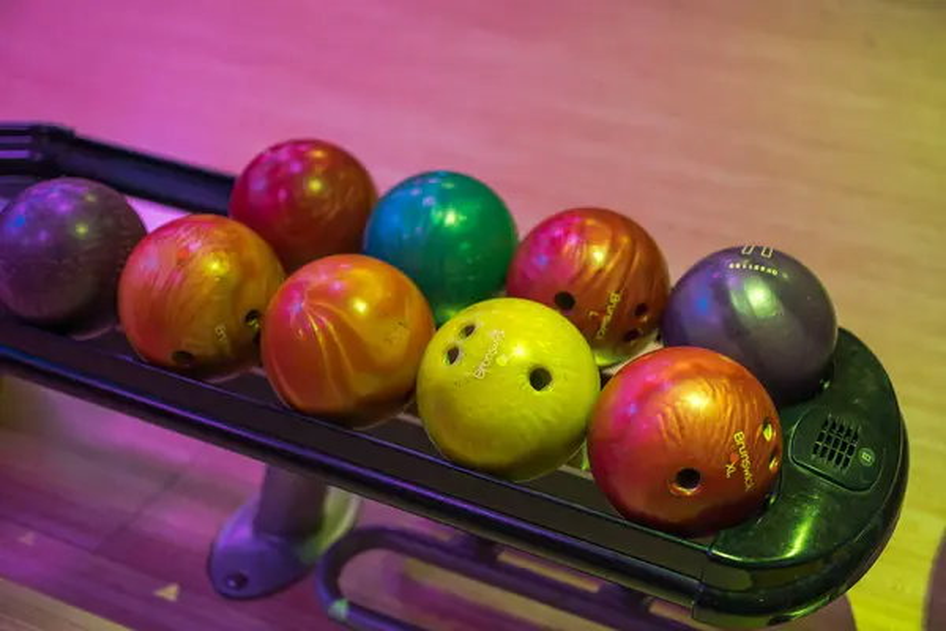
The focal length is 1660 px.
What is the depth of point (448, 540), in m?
2.42
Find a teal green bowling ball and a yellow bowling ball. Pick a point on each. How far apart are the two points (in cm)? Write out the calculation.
Teal green bowling ball: at (445, 238), depth ≈ 220.1 cm
Yellow bowling ball: at (508, 388), depth ≈ 197.3 cm
Offset in the image plane ≈ 20.4 cm
Depth offset = 220.1 − 197.3 = 22.8 cm
Straight-line distance = √(offset in the image plane² + depth offset²) = √(20.4² + 22.8²) = 30.6 cm
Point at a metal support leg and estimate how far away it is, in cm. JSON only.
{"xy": [279, 535], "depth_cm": 244.9}
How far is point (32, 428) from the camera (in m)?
2.61
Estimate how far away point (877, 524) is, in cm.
199.8
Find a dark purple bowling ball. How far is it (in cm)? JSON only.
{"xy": [757, 317], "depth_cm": 208.7}
